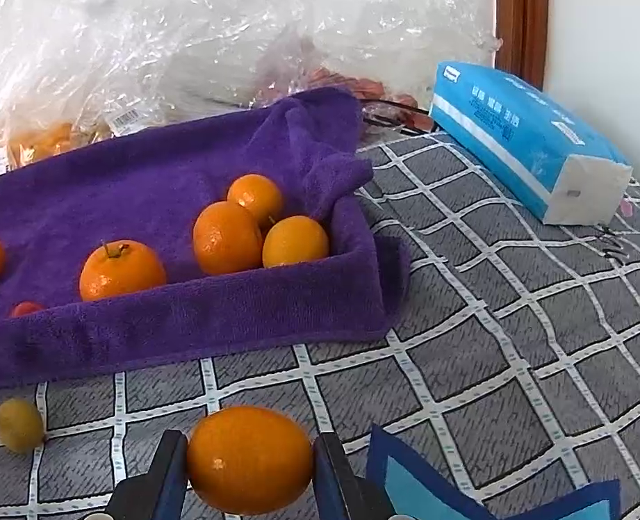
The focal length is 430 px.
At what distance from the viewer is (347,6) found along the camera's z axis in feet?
1.487

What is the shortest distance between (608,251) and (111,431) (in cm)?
30.1

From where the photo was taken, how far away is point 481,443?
5.76 inches

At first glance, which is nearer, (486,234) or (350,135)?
(486,234)

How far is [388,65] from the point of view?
41.5 centimetres

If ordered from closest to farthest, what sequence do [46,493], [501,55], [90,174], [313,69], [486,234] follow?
[46,493]
[486,234]
[90,174]
[313,69]
[501,55]

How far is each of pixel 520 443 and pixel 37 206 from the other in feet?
1.211

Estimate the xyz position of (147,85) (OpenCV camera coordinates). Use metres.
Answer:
(-0.143, -0.161, 0.336)

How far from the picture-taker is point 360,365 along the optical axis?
18.1cm

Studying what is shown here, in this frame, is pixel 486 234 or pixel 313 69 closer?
pixel 486 234

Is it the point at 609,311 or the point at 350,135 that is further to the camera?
the point at 350,135

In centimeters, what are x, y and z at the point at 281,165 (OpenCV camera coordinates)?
(-2.6, -6.7, 29.9)

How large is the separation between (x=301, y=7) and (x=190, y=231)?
0.664ft

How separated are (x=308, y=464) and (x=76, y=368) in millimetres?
130

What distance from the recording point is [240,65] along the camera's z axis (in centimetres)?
34.2

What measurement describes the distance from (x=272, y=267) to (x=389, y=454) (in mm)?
88

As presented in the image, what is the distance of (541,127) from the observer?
9.53 inches

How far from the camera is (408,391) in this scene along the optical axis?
0.545 feet

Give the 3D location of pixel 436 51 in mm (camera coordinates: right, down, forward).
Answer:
(135, -234, 426)

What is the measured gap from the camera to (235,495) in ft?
0.308

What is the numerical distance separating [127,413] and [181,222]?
0.438 ft

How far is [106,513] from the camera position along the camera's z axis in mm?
66

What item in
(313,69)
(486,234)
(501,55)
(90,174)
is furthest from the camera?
(501,55)
